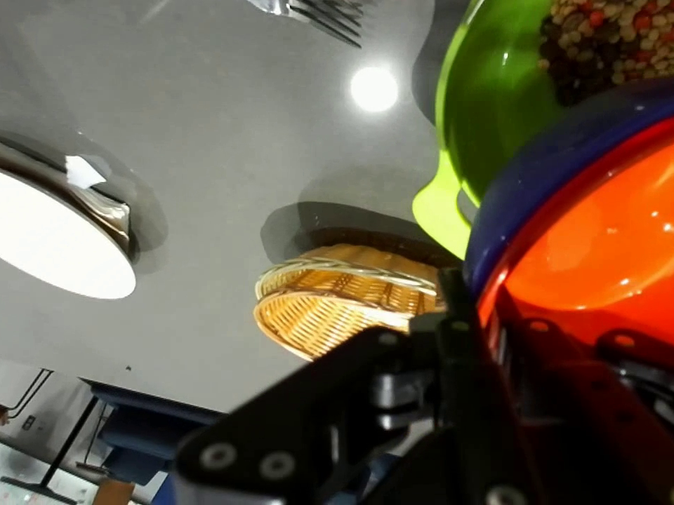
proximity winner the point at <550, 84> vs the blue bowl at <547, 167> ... the blue bowl at <547, 167>
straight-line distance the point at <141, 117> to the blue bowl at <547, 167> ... 33cm
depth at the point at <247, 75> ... 32cm
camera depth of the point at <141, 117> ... 38cm
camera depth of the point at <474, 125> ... 21cm
